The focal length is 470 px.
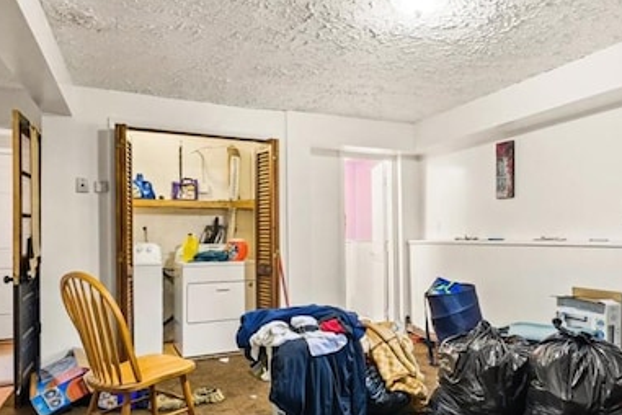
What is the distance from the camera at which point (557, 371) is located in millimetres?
2003

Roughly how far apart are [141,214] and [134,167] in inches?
19.8

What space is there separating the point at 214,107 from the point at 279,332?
2.72 metres

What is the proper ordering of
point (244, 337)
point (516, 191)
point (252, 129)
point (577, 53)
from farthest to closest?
point (252, 129) > point (516, 191) > point (577, 53) > point (244, 337)

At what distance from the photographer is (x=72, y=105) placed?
3888 mm

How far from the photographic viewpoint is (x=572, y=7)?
238cm

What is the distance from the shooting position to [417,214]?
5.17 meters

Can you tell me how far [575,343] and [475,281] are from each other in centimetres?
192

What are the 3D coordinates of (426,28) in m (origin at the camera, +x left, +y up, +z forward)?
(-0.69, 1.04, 2.73)

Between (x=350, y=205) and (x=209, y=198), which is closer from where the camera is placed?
(x=209, y=198)

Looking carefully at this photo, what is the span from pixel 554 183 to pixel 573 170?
0.66 feet

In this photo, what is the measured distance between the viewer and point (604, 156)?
10.1ft

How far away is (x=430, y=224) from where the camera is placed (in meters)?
5.02

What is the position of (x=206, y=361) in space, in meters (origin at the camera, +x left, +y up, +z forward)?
(0.91, -1.39, 4.25)

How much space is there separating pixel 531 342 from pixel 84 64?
3484 mm

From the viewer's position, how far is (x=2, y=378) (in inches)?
159

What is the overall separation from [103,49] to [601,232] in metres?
3.56

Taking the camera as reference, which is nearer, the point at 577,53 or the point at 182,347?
the point at 577,53

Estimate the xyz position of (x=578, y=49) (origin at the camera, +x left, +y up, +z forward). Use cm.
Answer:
(-174, 102, 289)

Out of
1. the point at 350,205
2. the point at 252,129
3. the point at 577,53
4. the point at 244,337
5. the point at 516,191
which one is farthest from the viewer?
the point at 350,205

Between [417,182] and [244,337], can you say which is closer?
[244,337]

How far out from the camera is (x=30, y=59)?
2833 mm

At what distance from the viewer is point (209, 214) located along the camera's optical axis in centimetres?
544
